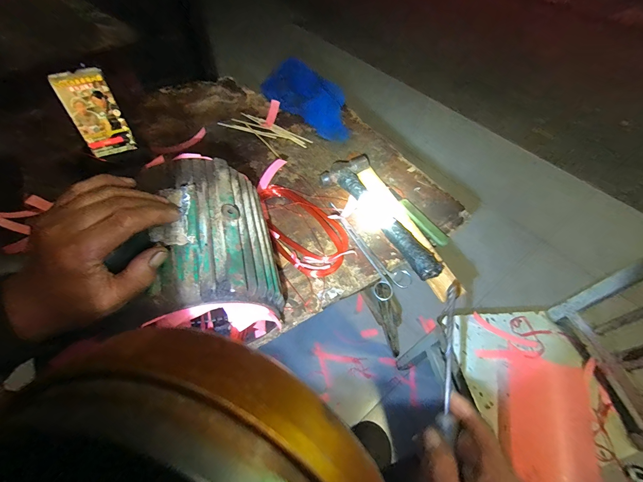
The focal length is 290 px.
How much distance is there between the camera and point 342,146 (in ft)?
2.26

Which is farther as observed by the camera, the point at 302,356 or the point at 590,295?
the point at 302,356

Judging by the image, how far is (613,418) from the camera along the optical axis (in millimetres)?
582

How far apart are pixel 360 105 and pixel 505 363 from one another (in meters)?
1.73

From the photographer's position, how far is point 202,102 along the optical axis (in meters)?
0.77

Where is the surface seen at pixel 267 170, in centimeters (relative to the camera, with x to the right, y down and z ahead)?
(-10.3, -13.4, 54.9)

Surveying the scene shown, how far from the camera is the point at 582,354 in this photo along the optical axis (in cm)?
66.0

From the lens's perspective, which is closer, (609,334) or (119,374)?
(119,374)

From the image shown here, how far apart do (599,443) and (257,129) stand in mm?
975

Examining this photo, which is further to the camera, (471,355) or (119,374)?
(471,355)

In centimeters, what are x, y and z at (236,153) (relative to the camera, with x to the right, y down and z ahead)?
(-19.2, -19.6, 65.2)

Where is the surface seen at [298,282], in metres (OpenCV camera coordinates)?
(-0.038, 0.068, 0.480)

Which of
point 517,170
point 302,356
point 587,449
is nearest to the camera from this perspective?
point 587,449

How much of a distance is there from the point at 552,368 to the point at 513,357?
0.286ft

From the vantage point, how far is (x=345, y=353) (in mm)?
991

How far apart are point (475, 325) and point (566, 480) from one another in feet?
0.95

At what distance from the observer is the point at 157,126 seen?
0.71 m

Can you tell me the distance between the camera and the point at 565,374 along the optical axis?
2.071ft

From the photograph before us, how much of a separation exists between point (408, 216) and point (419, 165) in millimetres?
1426

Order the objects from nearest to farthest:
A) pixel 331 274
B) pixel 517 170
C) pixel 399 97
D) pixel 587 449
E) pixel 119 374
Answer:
pixel 119 374, pixel 331 274, pixel 587 449, pixel 517 170, pixel 399 97

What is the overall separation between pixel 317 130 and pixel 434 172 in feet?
3.99

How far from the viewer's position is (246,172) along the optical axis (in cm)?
63.5

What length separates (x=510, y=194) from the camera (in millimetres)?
1399
